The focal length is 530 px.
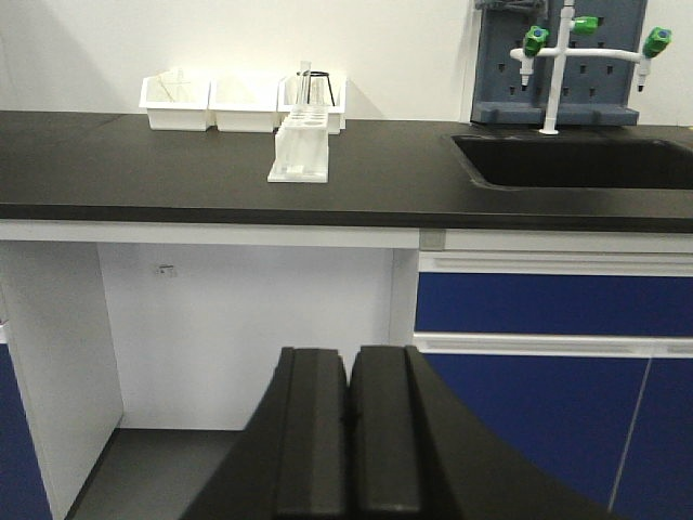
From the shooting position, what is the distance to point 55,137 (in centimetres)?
117.8

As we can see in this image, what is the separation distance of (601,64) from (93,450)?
5.046ft

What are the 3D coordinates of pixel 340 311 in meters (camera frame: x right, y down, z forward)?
(-0.013, 0.158, 1.218)

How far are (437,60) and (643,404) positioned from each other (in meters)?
0.937

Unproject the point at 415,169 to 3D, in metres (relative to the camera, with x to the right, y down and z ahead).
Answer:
(0.128, -0.135, 0.992)

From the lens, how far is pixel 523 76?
1126 millimetres

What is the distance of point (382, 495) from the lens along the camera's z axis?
75 mm

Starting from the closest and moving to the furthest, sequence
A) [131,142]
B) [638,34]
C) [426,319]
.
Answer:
[426,319] → [131,142] → [638,34]

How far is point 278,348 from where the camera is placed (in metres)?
1.288

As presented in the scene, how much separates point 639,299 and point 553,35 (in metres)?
0.777

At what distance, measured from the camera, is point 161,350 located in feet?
4.186

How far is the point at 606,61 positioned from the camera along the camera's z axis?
1.377 meters

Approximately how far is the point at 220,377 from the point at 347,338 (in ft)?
1.074

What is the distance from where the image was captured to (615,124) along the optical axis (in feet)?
4.445

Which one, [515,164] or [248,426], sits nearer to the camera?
[248,426]

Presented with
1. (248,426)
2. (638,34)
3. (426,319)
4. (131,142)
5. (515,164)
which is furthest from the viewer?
(638,34)

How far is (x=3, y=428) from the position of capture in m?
0.942

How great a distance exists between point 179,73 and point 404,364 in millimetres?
1454

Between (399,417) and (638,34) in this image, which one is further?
(638,34)

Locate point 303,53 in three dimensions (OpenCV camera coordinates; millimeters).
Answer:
(-111, -494, 1405)

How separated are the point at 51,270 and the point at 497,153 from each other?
0.976 metres

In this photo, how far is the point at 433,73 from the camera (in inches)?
55.90

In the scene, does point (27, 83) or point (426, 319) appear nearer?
point (426, 319)
